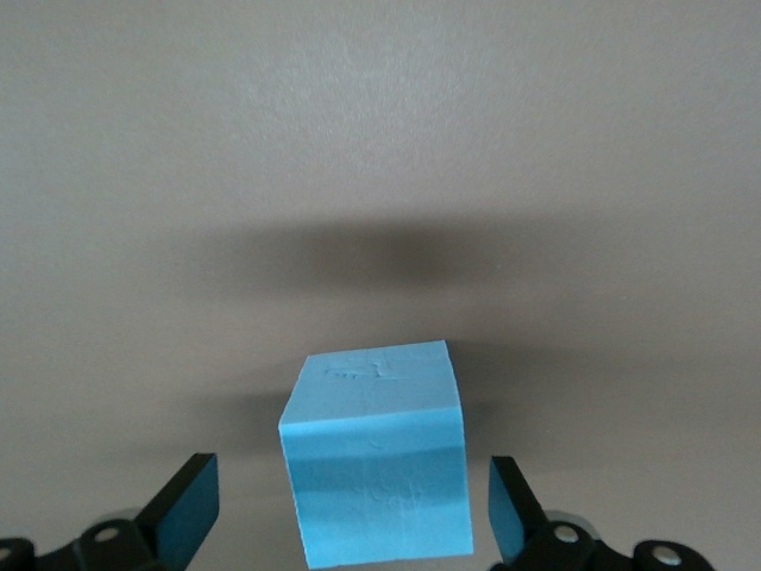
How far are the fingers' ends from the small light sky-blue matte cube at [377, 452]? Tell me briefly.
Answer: Measured from the fingertips, the small light sky-blue matte cube at [377, 452] is 3.0 centimetres away.
